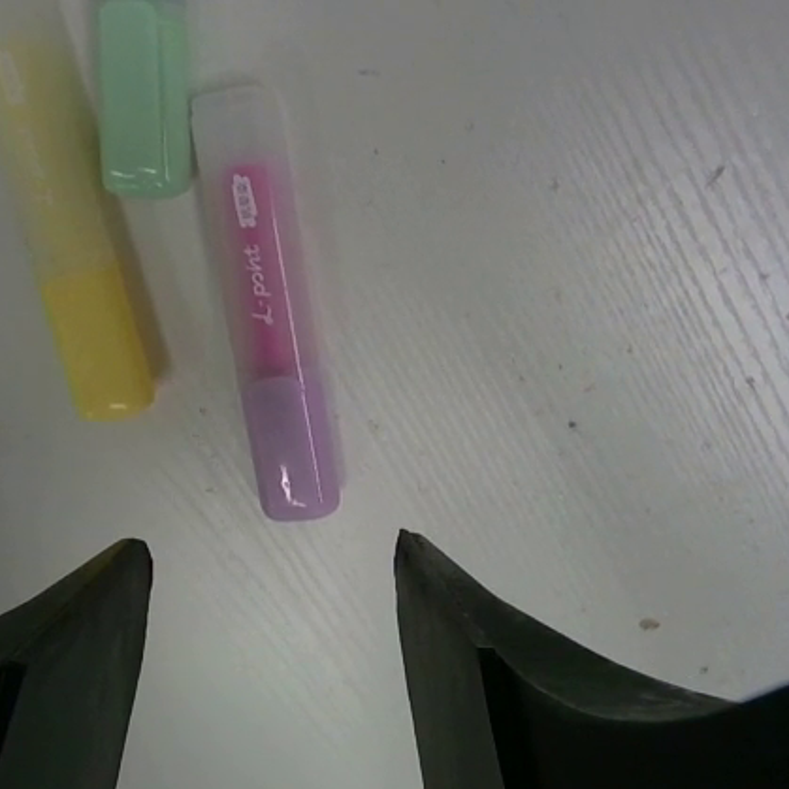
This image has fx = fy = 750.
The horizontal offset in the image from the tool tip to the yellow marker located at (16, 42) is 68 mm to the left.
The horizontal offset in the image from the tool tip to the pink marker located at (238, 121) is 9 mm to the left.
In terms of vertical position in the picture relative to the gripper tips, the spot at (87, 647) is further down.
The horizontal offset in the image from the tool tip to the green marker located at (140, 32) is 32 mm to the left.
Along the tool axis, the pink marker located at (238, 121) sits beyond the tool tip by 107 mm.
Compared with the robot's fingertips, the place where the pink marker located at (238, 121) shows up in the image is higher.
